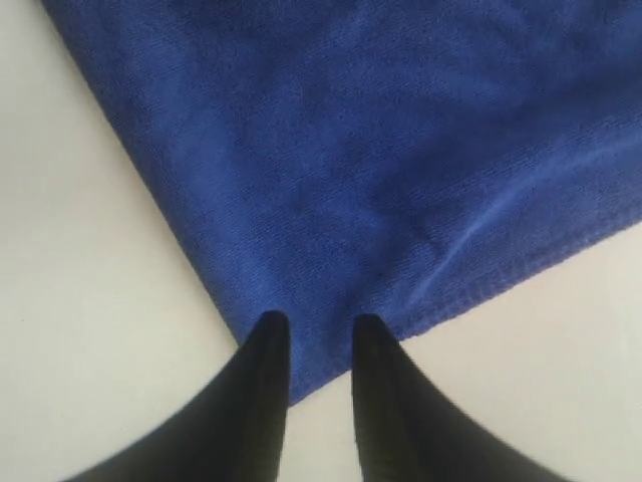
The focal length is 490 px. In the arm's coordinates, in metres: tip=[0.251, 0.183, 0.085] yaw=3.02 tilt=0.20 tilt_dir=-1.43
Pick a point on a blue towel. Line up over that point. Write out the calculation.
Blue towel: pixel (344, 158)
Where the gripper would land: (325, 270)
Gap right in the picture ≈ 0.007 m
Gap up in the picture ≈ 0.043 m
Picture right, in the arm's axes = (cos(yaw), sin(yaw)) = (cos(3.02), sin(3.02)) = (-0.993, 0.121)
Picture up, in the arm's axes = (-sin(yaw), cos(yaw)) = (-0.121, -0.993)
Move = gap right × picture right + gap up × picture up = 0.007 × (-0.993, 0.121) + 0.043 × (-0.121, -0.993) = (-0.012, -0.042) m
New position = tip + move = (0.251, 0.183) + (-0.012, -0.042) = (0.239, 0.141) m
Distance to move = √((-0.012)² + (-0.042)²) = 0.044 m
Lined up before moving (within 0.02 m)? 0.044 ≥ 0.02, so no
